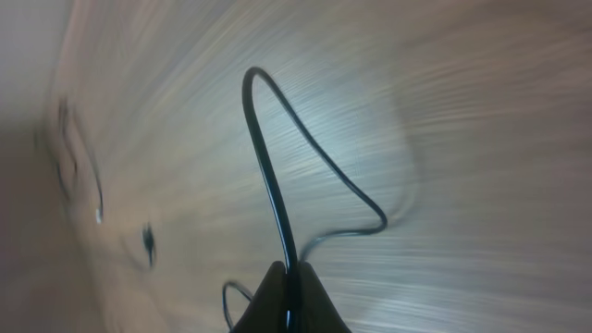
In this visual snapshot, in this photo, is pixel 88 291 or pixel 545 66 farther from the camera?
pixel 88 291

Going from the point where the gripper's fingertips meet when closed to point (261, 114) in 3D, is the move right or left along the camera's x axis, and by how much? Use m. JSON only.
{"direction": "left", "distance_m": 0.026}

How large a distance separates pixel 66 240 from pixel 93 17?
751 millimetres

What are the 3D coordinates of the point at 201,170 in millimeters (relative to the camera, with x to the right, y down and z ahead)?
(-100, 5, 328)

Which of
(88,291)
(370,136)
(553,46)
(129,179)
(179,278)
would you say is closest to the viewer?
(553,46)

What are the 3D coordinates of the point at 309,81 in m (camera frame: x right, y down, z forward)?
(0.011, -0.059, 0.209)

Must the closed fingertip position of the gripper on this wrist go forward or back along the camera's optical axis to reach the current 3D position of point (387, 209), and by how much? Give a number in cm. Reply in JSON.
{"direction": "forward", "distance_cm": 9.7}

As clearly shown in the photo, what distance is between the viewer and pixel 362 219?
0.206 m

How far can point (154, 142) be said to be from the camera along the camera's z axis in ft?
1.276

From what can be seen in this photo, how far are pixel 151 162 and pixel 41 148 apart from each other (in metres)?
0.769

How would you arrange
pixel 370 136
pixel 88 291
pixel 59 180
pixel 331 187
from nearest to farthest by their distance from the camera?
pixel 370 136, pixel 331 187, pixel 59 180, pixel 88 291

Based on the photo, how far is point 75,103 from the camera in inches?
22.74

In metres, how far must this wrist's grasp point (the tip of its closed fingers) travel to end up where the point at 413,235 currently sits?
0.116

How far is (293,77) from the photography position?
0.218 m

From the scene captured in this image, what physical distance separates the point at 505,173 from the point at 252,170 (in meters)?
0.188

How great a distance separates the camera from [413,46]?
16.0cm

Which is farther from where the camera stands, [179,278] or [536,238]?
[179,278]

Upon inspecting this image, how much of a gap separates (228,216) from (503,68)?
26.0 centimetres

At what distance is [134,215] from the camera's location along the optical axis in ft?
1.629

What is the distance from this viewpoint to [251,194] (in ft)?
0.915

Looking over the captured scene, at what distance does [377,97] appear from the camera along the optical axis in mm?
179

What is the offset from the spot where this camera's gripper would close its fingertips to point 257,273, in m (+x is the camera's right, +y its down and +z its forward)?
(-0.035, 0.073, 0.206)

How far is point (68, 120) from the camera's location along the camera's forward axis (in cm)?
63.5

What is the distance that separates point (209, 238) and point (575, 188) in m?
0.319

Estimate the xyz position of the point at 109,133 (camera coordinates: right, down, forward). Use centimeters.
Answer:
(-30.3, -5.3, 49.2)

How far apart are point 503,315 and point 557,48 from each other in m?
0.135

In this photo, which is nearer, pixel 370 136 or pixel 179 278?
pixel 370 136
